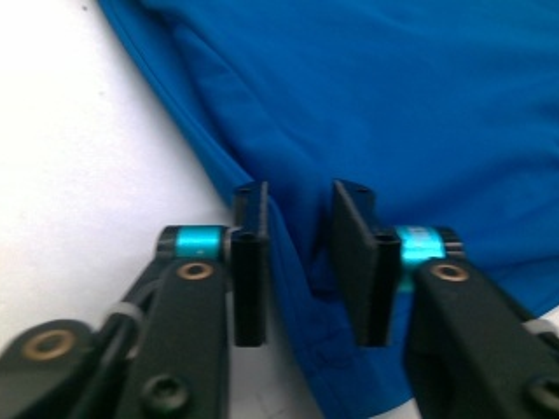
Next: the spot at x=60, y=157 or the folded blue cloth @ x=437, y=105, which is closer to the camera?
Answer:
spot at x=60, y=157
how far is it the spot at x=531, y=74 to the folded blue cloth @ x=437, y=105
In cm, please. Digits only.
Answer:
6.4
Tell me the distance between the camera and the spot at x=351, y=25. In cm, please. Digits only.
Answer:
16.4
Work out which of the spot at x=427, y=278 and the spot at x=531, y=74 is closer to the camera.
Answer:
spot at x=427, y=278
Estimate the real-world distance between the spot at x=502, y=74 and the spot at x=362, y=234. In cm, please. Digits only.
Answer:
14.2
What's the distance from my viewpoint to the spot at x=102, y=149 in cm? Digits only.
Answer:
12.1
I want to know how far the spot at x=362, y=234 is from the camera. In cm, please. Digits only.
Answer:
7.9
